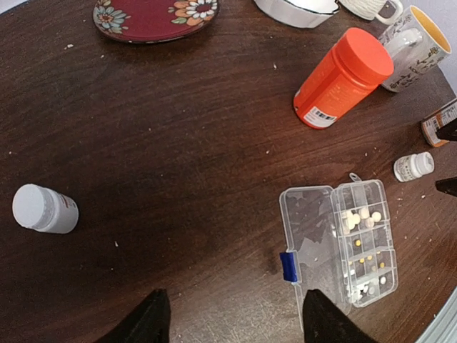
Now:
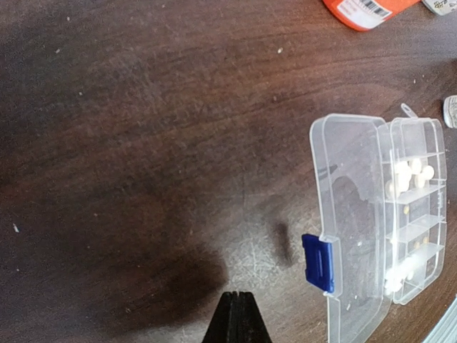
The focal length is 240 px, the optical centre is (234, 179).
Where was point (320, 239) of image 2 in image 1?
[286, 251]
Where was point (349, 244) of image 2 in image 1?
[314, 263]
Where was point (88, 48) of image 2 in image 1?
[164, 149]
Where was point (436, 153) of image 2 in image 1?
[381, 202]
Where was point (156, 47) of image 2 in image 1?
[201, 152]
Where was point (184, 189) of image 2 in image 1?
[217, 227]
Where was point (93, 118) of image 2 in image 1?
[169, 189]
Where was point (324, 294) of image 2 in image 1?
[292, 283]
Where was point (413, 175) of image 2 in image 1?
[363, 219]
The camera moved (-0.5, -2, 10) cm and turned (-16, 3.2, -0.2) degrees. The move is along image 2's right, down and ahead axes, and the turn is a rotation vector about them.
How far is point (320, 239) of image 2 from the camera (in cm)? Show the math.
Match in image 1: (286, 251)
Lens distortion: too large to triangulate
Depth by eye ~ 9.5 cm
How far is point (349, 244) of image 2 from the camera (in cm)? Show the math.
Match in image 1: (314, 263)
Lens distortion: too large to triangulate
Depth by eye ~ 12.6 cm
